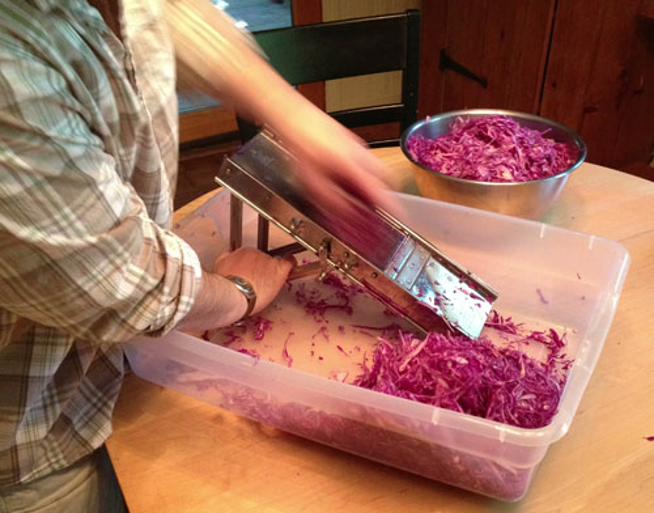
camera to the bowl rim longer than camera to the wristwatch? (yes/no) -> Yes.
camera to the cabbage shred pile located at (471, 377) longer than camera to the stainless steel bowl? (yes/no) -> No.
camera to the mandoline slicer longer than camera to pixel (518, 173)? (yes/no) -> No.
